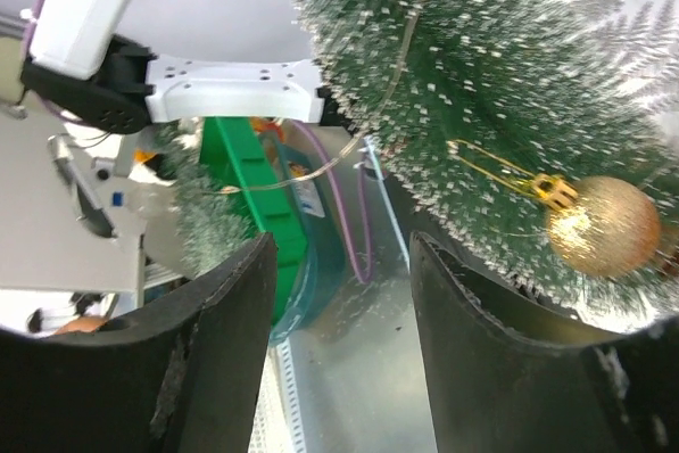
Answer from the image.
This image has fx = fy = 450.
Question: If this photo were rotated 180 degrees, which would then sit nearer the top edge, the tree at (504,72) or the gold ball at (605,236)?
(A) the gold ball (B) the tree
Answer: A

Question: Where would you grab the tree, its left or right side, to pull it out toward the nearest side edge of the image?
(A) left (B) right
Answer: B

